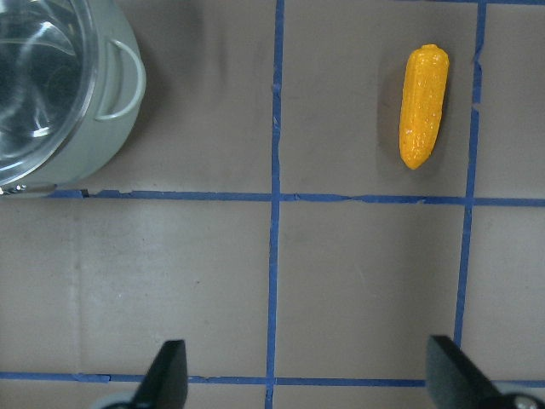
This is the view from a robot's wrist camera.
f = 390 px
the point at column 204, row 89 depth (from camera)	465 mm.
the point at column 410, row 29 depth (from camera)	458 mm.
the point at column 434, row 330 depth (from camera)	500 mm.
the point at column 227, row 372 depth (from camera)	505 mm.
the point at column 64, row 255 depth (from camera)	487 mm.
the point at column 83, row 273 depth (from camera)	490 mm.
